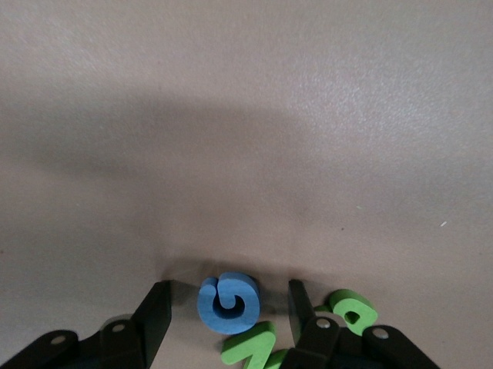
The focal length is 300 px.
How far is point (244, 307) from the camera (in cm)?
14.8
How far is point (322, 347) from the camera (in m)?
0.095
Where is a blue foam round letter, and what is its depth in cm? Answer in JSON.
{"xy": [228, 303], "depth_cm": 14.7}
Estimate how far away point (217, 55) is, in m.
0.129
